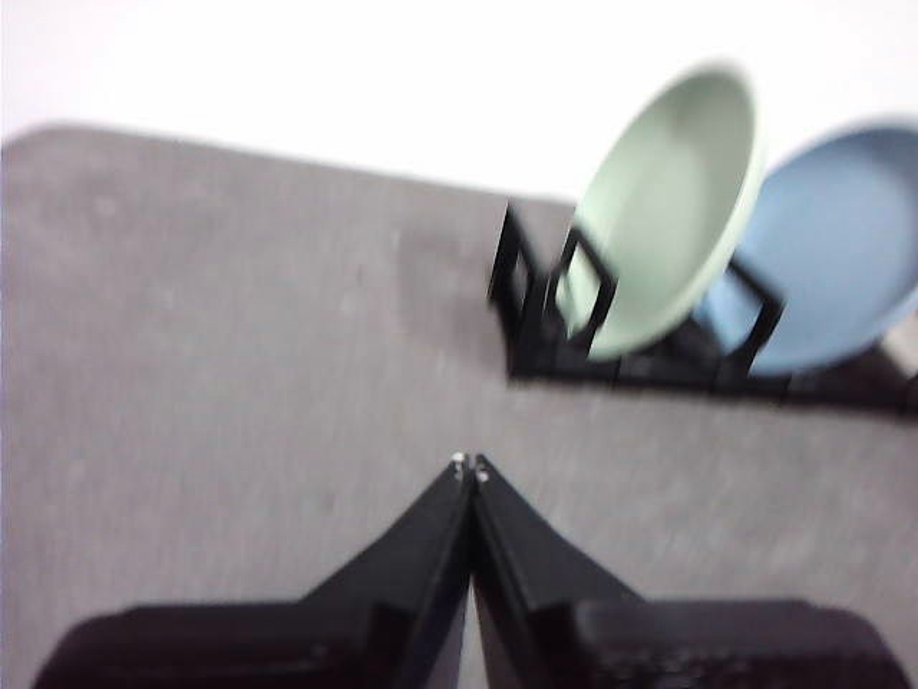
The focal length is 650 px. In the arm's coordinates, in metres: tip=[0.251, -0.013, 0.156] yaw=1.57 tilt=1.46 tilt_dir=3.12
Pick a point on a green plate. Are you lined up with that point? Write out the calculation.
Green plate: pixel (669, 201)
Where the gripper would land if it went straight down: below the picture
Gap right in the picture ≈ 0.149 m
Gap up in the picture ≈ 0.355 m
Picture right, in the arm's axes = (cos(yaw), sin(yaw)) = (cos(1.57), sin(1.57)) = (0.001, 1.000)
Picture up, in the arm's axes = (-sin(yaw), cos(yaw)) = (-1.000, 0.001)
Move = gap right × picture right + gap up × picture up = 0.149 × (0.001, 1.000) + 0.355 × (-1.000, 0.001) = (-0.355, 0.149) m
New position = tip + move = (0.251, -0.013) + (-0.355, 0.149) = (-0.104, 0.136) m
Length of the move = √((-0.355)² + 0.149²) = 0.385 m
Lined up (within 0.02 m)? 0.385 ≥ 0.02, so no
